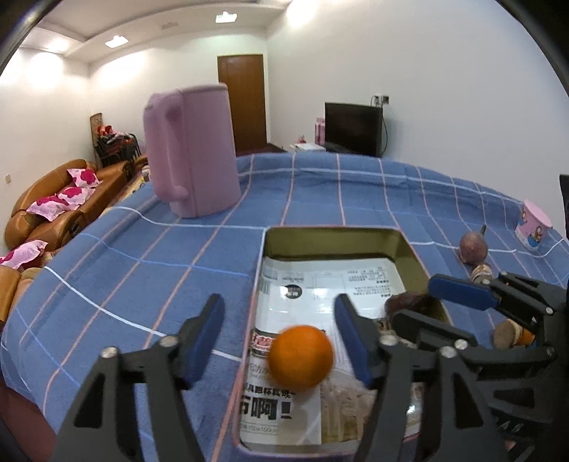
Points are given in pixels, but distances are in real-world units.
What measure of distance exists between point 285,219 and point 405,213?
21.6cm

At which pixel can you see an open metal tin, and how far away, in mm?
(330, 231), 223 mm

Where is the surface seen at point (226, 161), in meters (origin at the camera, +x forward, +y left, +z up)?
(0.337, 0.086, 0.137)

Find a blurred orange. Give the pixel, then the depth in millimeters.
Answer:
[301, 357], 121 millimeters

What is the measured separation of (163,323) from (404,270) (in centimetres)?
24.7

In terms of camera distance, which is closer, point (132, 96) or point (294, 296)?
point (294, 296)

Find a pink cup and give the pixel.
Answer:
(533, 227)

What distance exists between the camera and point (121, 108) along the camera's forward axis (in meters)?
2.65

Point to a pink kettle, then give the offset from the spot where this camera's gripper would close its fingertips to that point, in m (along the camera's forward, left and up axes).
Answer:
[192, 152], offset (0.155, 0.128, 0.170)

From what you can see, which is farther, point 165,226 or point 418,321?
point 165,226

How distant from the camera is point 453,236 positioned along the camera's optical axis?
277 millimetres

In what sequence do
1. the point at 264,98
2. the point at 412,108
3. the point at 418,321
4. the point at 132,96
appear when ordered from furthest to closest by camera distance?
the point at 264,98 → the point at 132,96 → the point at 412,108 → the point at 418,321

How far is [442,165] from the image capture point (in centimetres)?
102.3

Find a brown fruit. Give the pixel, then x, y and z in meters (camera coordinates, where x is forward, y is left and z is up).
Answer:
(408,302), at (0.151, -0.107, -0.049)

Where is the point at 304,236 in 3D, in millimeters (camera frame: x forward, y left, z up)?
(228, -28, 7)

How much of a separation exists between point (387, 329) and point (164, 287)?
0.23 meters

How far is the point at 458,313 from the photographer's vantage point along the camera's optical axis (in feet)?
0.54

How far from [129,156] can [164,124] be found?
3.77m

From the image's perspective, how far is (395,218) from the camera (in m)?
0.32

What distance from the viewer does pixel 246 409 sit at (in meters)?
0.11

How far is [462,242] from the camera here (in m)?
0.23

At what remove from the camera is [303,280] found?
0.22 meters
